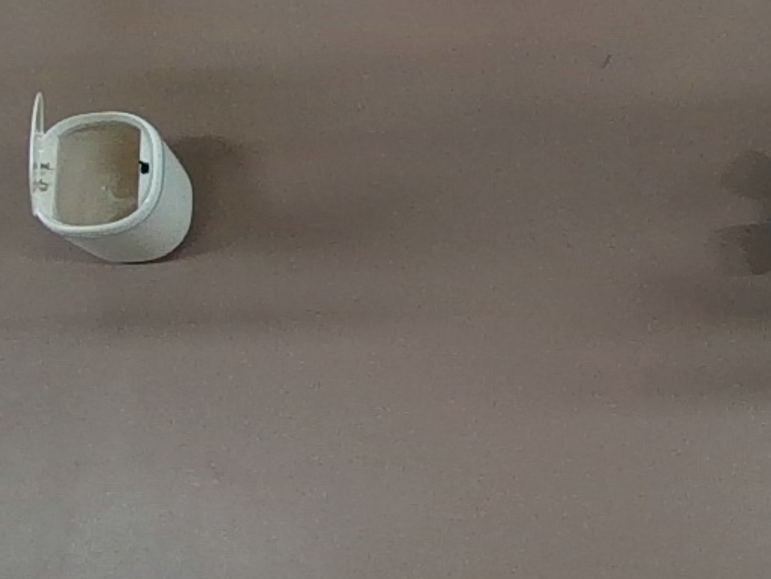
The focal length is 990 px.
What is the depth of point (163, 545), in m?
1.010
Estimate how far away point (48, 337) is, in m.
1.093
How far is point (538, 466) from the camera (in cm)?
102.7
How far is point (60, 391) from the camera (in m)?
1.069
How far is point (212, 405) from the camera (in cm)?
106.1
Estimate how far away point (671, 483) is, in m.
1.019
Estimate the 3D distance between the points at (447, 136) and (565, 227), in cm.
17.7
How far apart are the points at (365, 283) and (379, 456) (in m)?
0.187
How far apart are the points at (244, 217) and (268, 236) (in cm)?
4.0
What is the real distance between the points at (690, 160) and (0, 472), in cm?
82.2
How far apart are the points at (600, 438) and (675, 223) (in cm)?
25.5
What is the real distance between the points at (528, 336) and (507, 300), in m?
0.046
